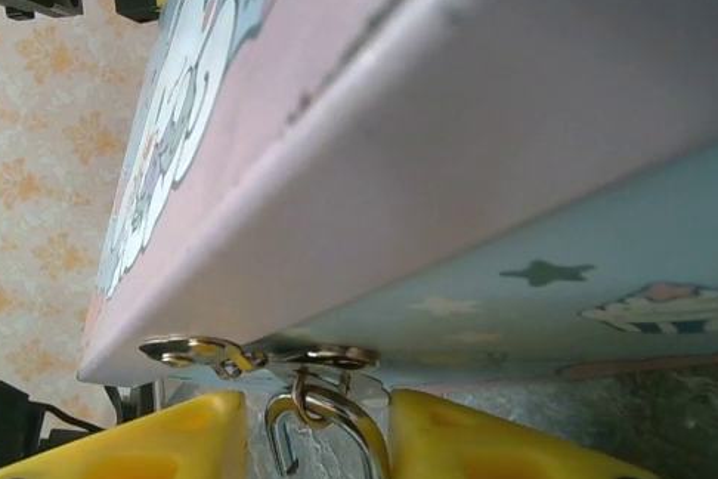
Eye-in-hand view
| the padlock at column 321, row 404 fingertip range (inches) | 0.2 |
